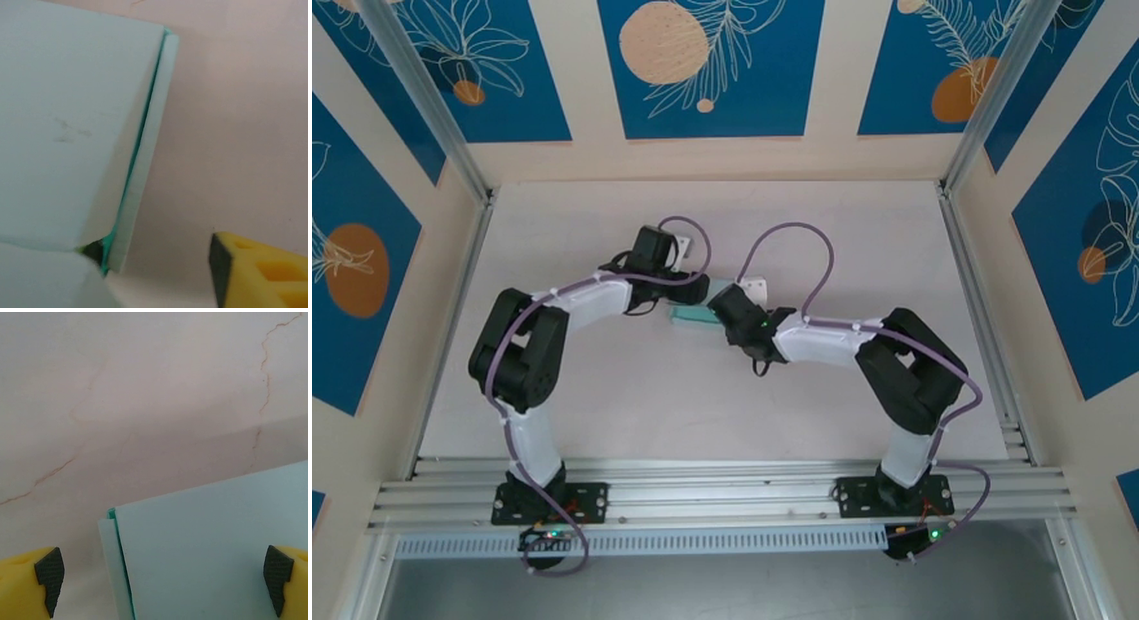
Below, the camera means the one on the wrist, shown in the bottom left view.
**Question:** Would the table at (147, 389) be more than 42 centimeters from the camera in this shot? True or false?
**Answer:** False.

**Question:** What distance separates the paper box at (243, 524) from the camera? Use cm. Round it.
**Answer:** Estimated at 11 centimeters.

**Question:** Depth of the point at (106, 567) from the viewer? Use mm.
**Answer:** Estimated at 140 millimeters.

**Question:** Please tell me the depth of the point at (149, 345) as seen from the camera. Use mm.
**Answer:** It's roughly 176 millimeters from the lens.

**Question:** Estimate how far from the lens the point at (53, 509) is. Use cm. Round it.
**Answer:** 14 centimeters, roughly.

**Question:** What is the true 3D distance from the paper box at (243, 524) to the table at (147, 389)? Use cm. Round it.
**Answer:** roughly 11 centimeters

